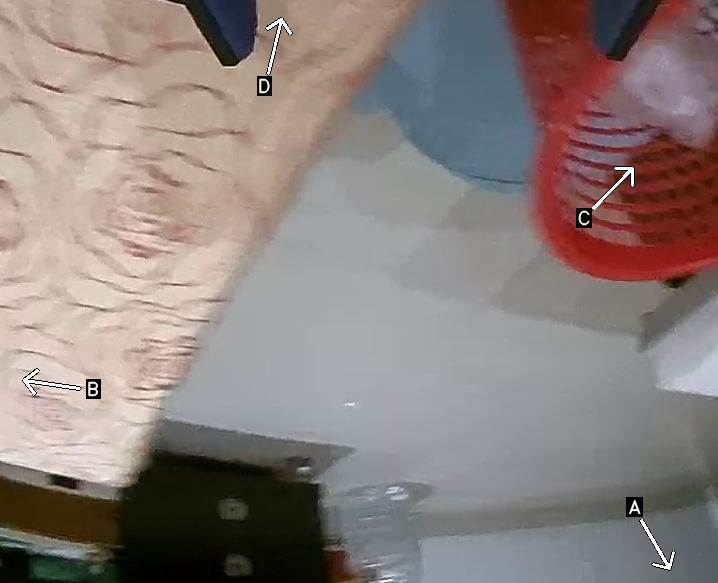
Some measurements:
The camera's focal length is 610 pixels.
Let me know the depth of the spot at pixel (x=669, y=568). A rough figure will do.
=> 264 cm
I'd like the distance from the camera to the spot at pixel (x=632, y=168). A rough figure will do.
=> 31 cm
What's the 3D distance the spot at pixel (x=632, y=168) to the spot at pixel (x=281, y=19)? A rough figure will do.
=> 21 cm
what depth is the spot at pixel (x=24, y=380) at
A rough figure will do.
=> 41 cm
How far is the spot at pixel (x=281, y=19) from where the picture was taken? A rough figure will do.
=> 22 cm
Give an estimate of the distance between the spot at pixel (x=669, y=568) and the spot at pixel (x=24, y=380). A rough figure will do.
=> 320 cm
